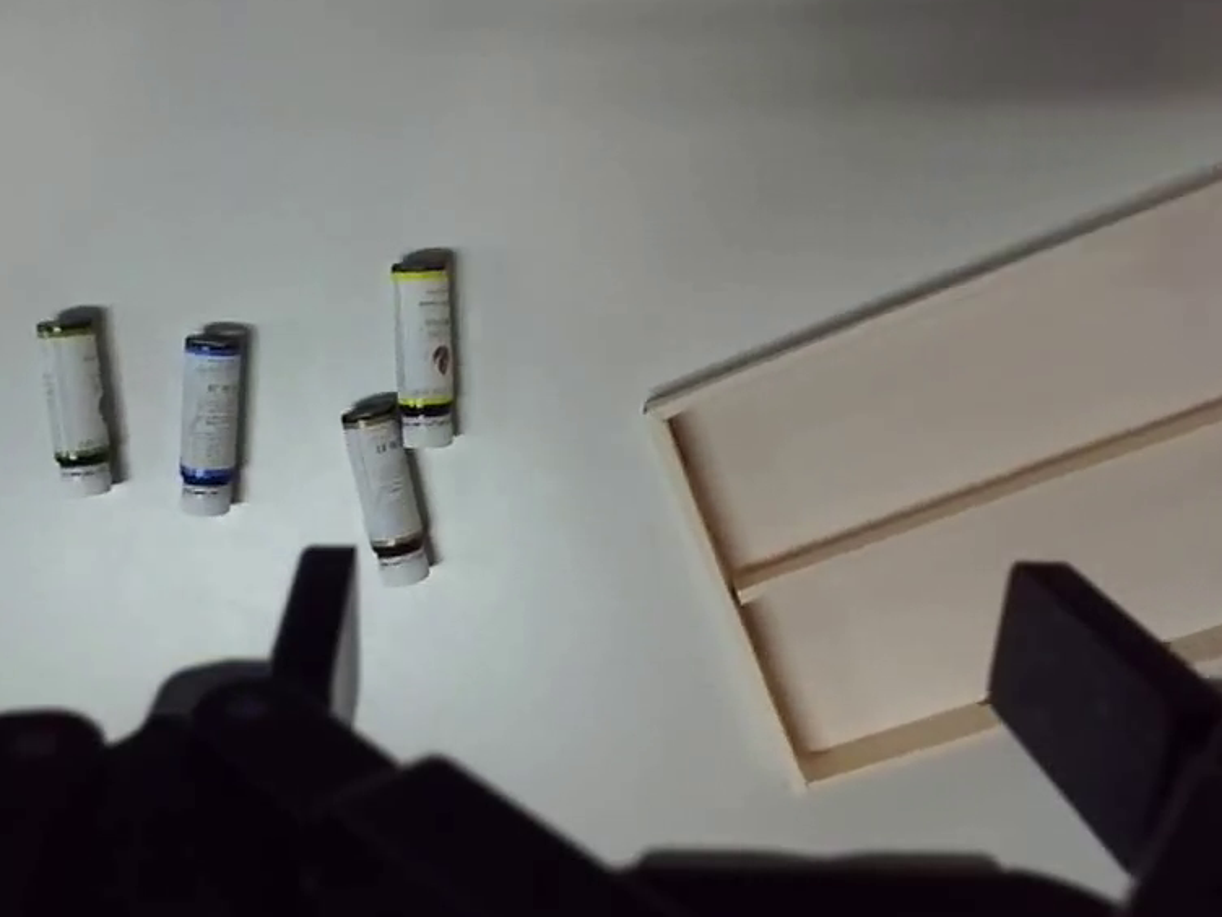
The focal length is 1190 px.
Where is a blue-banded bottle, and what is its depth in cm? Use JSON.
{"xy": [210, 417], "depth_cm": 51.1}
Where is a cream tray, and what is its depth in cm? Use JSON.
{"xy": [1040, 480], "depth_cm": 49.5}
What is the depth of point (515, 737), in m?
0.547
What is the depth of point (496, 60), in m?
0.496
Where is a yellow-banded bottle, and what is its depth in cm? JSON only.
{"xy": [423, 345], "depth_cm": 49.8}
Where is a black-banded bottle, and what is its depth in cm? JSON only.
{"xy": [385, 486], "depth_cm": 51.3}
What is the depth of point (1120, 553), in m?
0.501
